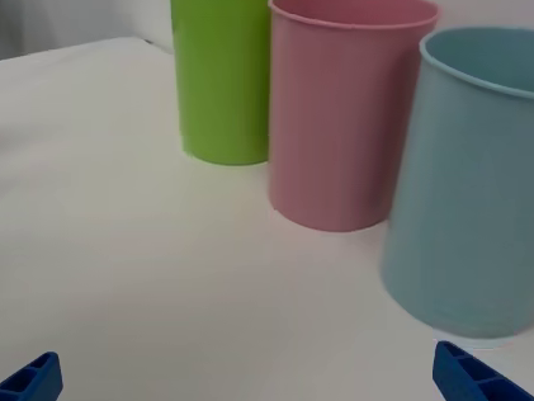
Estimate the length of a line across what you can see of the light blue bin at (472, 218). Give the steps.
Actual span ≈ 26.2 cm
Edges: (463, 334), (481, 28)
Span in the image = sqrt((481 - 463)^2 + (334 - 28)^2) = 307 px
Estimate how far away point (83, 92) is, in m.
0.860
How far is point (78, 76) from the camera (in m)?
0.915
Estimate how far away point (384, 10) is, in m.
0.536
